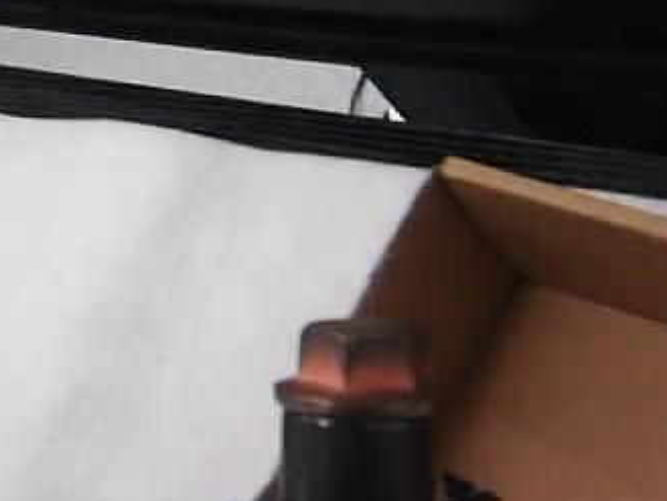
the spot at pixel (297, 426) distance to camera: 4 inches
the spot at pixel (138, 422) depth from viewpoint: 12 inches
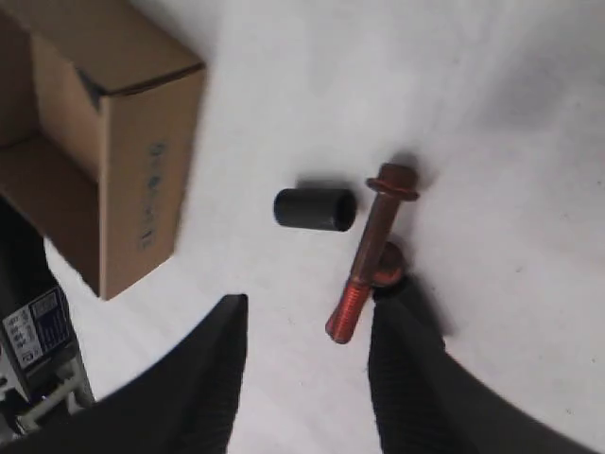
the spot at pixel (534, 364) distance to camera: 7 inches
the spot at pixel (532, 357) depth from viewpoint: 7 inches
